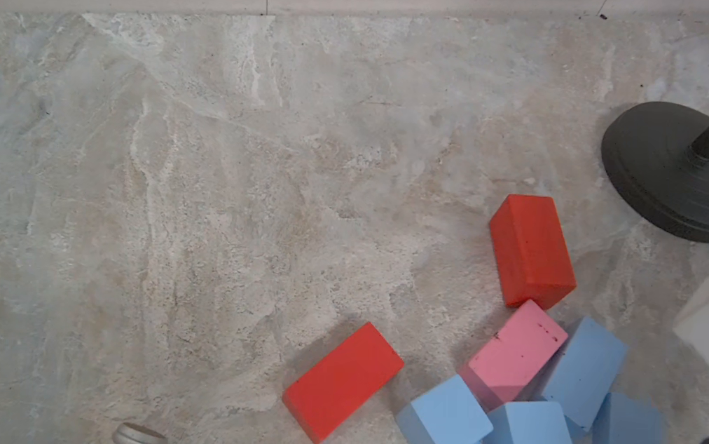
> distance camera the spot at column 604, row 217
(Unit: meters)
0.336 meters
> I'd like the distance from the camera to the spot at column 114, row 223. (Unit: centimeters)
26.4 centimeters
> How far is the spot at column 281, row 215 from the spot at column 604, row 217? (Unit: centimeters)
21.8 centimeters
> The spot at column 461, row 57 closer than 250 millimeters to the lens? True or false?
false
